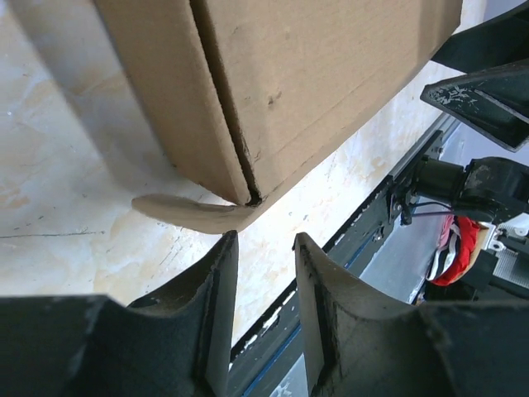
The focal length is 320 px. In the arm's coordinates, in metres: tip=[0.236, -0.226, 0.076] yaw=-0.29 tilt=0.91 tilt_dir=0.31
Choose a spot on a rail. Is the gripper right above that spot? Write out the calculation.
Rail: at (363, 228)
Spot straight below the gripper: (187, 199)
Error right in the picture: about 0.271 m
Error up in the picture: about -0.135 m
Picture right, in the arm's axes = (cos(yaw), sin(yaw)) = (cos(-0.29), sin(-0.29)) = (0.958, -0.286)
Picture up, in the arm's axes = (-sin(yaw), cos(yaw)) = (0.286, 0.958)
Move = error right * picture right + error up * picture up = 0.271 * (0.958, -0.286) + (-0.135) * (0.286, 0.958) = (0.221, -0.207) m
Goal = tip + move = (0.236, -0.226) + (0.221, -0.207) = (0.457, -0.433) m
Length of the move = sqrt(0.221^2 + (-0.207)^2) = 0.303 m
Lined up (within 0.02 m)? 0.303 >= 0.02, so no
